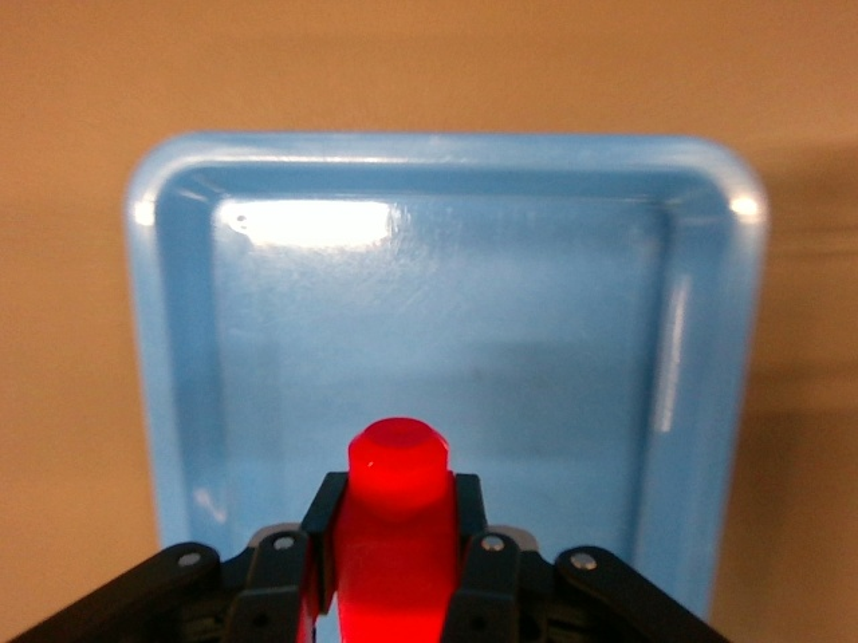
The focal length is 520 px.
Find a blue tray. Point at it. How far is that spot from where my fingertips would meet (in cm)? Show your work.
Where the fingertips would meet: at (400, 523), depth ≈ 16.4 cm
Blue tray: at (538, 295), depth ≈ 24.3 cm
Forward = object depth − fingertip depth = 24.3 − 16.4 = 7.9 cm
Right of the fingertips ≈ 5.9 cm
Down from the fingertips ≈ -7.7 cm
Total distance = √(forward² + right² + down²) = √(7.9² + 5.9² + (-7.7)²) = 12.5 cm
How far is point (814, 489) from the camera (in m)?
0.258
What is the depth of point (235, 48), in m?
0.227
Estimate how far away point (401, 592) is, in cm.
12.4
